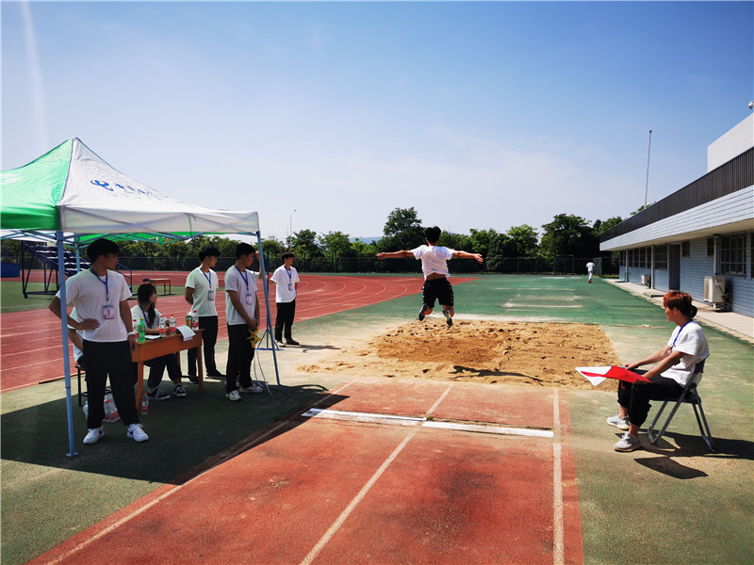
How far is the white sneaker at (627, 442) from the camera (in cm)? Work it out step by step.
Edges: (614, 444), (641, 444)
Physical span across the view ≈ 22.4 cm
Span in the image = 641 − 614 = 27 px
Focal length ≈ 590 px
Depth = focal length × physical span ÷ span in the image = 590 × 22.4 ÷ 27 = 489.5 cm
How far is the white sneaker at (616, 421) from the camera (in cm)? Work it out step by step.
Edges: (607, 417), (629, 426)
Physical span across the view ≈ 22.3 cm
Span in the image = √((629 − 607)² + (426 − 417)²) = 24 px
Depth = focal length × physical span ÷ span in the image = 590 × 22.3 ÷ 24 = 548.2 cm
